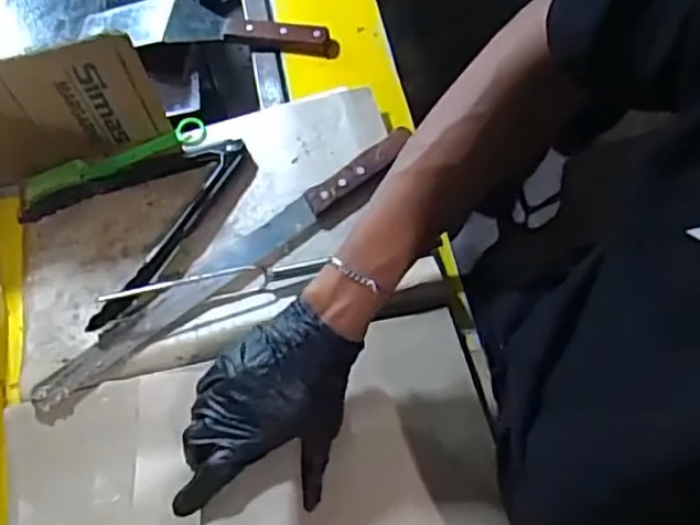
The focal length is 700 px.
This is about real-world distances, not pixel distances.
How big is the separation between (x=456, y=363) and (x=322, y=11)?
428mm

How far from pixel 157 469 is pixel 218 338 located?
4.69 inches

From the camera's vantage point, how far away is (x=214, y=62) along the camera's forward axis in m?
0.927

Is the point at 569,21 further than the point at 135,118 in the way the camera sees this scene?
No

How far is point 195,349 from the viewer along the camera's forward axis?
618 mm

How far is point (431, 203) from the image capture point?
0.503m

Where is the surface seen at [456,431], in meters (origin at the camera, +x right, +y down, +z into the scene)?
(0.085, 0.135, 0.586)

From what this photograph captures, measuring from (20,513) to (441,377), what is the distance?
364 millimetres

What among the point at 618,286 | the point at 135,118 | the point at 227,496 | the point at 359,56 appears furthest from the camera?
the point at 359,56

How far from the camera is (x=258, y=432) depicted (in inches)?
20.56

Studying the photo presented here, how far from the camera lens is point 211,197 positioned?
664 millimetres

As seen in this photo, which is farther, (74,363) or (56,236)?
(56,236)

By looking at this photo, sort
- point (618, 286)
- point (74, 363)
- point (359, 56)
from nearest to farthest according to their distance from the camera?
1. point (618, 286)
2. point (74, 363)
3. point (359, 56)

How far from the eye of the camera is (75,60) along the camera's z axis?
23.31 inches

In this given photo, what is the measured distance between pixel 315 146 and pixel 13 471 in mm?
401

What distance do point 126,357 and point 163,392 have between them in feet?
0.153

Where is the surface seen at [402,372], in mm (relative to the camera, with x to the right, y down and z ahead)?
(43, 92, 607)

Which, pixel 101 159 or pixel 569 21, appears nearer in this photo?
pixel 569 21

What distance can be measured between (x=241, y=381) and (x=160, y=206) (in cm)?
24.2

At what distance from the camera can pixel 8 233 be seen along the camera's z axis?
678 millimetres

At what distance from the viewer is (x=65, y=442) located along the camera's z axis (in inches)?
23.26

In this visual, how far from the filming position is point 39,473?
0.581 m

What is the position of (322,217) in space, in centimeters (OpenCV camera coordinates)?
(-2.7, -4.3, 65.7)
